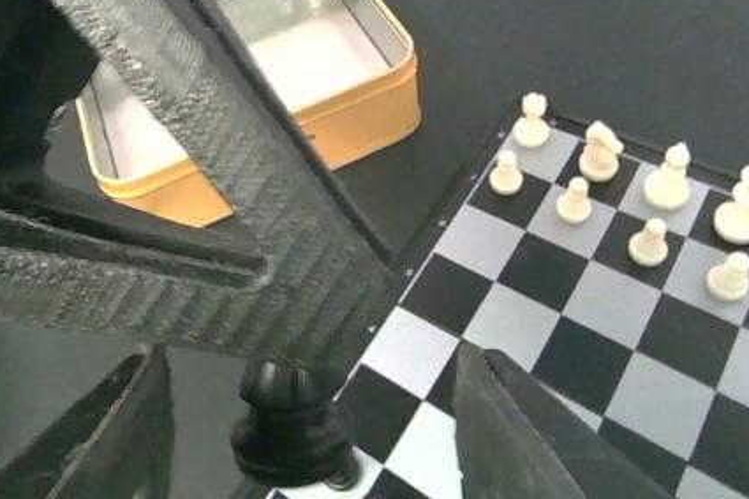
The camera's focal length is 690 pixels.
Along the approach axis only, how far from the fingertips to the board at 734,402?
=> 12.7cm
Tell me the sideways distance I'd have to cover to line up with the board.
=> Right 16.6cm
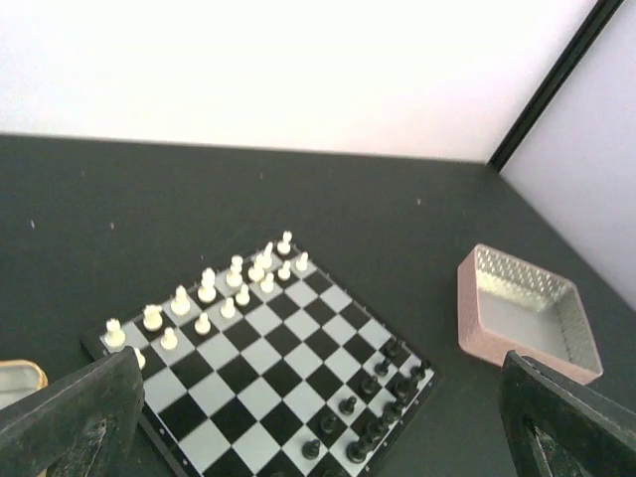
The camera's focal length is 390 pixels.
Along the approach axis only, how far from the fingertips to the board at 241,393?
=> 20.1cm
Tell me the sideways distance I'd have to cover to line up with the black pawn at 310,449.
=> Left 1.1cm
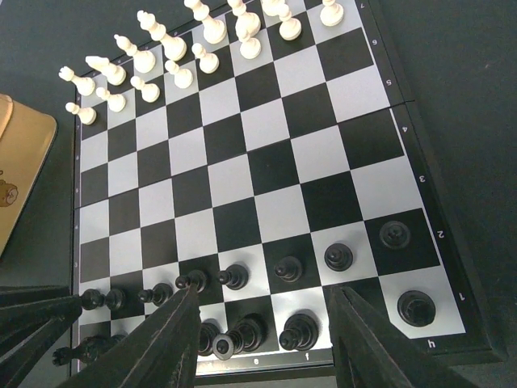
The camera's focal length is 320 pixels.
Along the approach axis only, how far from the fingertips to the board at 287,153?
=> 12.8cm
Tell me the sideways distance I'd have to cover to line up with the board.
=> Right 1.6cm
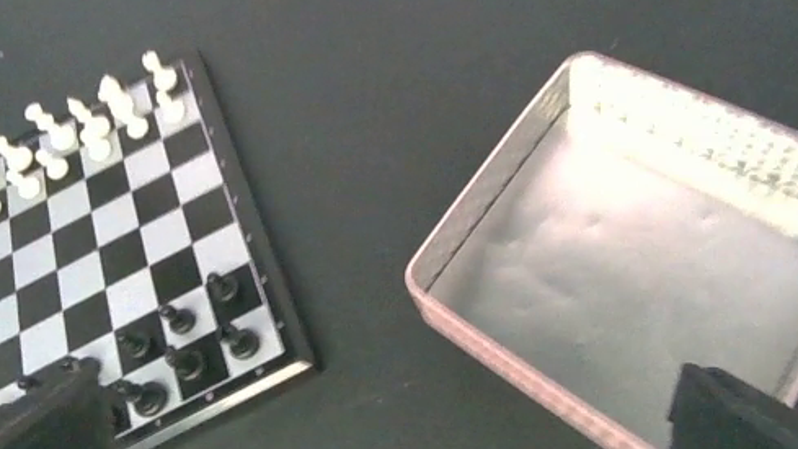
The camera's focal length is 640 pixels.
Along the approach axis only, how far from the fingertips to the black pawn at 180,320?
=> 22.9cm
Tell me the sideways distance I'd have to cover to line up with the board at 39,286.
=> Left 22.9cm
